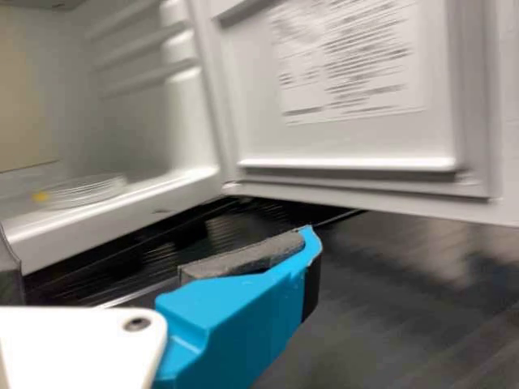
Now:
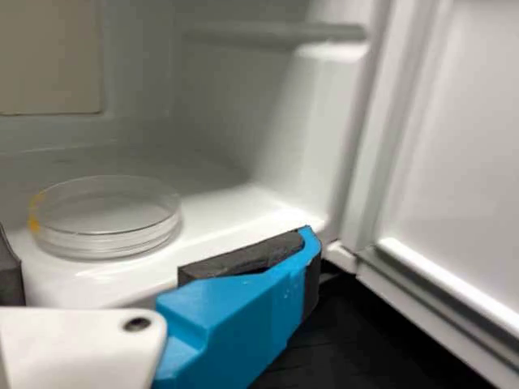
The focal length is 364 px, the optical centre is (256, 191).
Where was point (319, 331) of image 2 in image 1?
[228, 231]
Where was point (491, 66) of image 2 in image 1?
[245, 55]
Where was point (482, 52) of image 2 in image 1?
[240, 50]
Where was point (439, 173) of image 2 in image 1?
[249, 113]
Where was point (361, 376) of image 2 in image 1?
[250, 238]
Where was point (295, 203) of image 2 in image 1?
[198, 166]
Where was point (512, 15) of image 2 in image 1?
[243, 30]
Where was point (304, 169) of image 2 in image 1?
[195, 143]
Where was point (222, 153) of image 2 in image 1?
[151, 159]
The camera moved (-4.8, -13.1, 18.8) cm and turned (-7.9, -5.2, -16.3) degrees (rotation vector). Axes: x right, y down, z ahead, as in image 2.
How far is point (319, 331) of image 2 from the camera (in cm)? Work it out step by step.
Match in image 1: (228, 231)
Lens distortion: small
Corrected for the turn = (228, 231) rotated by (7.9, 5.2, 16.3) degrees = (258, 177)
Shift in y = 177 - 331 = -154 px
Pixels from centre = 177 - 191 = -14 px
Depth = (focal length · move down - pixels from centre · move ahead) / shift = (364 · (-13.1) - (-14) · 18.8) / (-154) = (-4768.4 - (-263.2)) / (-154) = -4505.2 / (-154) = 29.3 cm
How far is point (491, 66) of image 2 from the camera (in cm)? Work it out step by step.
Match in image 1: (245, 55)
Lens distortion: small
Corrected for the turn = (245, 55) rotated by (7.9, 5.2, 16.3) degrees = (327, 1)
Shift in x = 327 - 491 = -164 px
Pixels from centre = 327 - 256 = 71 px
Depth = (focal length · move right - pixels from centre · move ahead) / shift = (364 · (-4.8) - 71 · 18.8) / (-164) = (-1747.2 - 1334.8) / (-164) = -3082 / (-164) = 18.8 cm
